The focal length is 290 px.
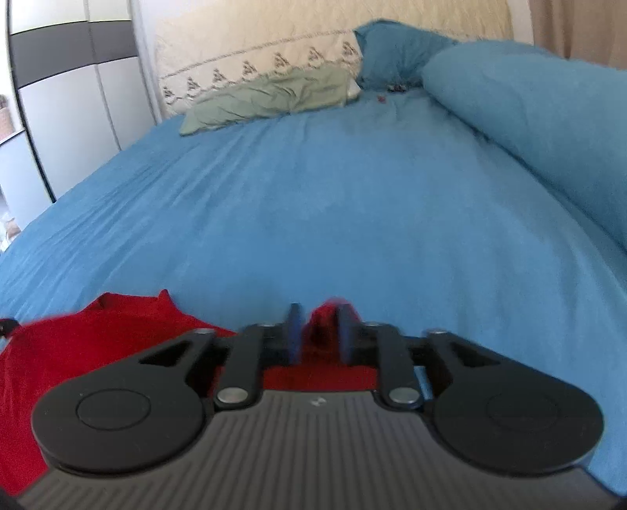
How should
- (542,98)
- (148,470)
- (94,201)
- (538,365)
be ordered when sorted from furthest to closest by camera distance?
(94,201), (542,98), (538,365), (148,470)

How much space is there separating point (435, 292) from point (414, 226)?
4.15 inches

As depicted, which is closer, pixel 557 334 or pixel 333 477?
pixel 333 477

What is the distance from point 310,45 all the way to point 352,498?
1345mm

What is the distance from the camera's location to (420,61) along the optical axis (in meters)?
0.899

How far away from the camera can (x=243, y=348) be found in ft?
0.264

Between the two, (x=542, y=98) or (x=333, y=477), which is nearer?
(x=333, y=477)

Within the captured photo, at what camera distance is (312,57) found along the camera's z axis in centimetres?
105.0

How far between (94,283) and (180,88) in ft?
4.076

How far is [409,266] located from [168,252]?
0.299m

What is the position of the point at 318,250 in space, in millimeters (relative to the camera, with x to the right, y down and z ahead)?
(-1, 1, 312)

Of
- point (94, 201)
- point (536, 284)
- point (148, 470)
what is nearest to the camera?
point (148, 470)

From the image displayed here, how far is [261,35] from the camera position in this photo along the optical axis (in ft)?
3.321

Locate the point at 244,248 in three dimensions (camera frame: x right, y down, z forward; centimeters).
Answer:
(-8.8, -0.2, 33.6)

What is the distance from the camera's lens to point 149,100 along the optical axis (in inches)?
50.38

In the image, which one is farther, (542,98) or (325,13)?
(325,13)

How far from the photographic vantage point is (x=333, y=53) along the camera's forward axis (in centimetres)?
103.4

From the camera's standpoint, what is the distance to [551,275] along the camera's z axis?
0.214 m

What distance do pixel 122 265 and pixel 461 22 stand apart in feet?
4.823

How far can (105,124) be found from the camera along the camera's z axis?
97.7 cm

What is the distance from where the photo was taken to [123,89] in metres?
1.056

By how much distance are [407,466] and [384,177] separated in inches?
16.97

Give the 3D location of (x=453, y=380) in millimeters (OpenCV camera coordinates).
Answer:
(33, 32, 61)
